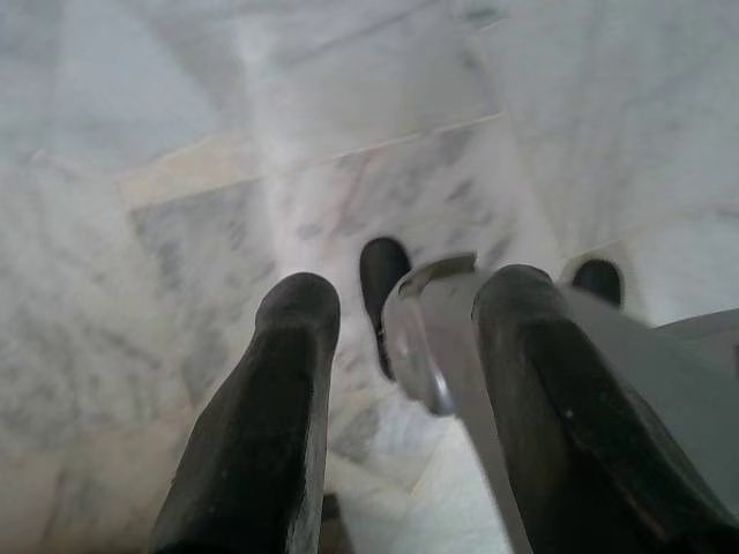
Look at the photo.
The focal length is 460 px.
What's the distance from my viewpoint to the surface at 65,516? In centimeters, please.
Approx. 66.3 cm
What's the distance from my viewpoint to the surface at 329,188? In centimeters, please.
Approx. 59.6 cm
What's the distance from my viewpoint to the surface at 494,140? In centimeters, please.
Approx. 59.2 cm
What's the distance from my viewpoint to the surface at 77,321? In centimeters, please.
Approx. 61.4 cm
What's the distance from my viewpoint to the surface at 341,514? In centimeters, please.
Approx. 66.1 cm
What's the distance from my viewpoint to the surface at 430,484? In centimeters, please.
Approx. 65.4 cm
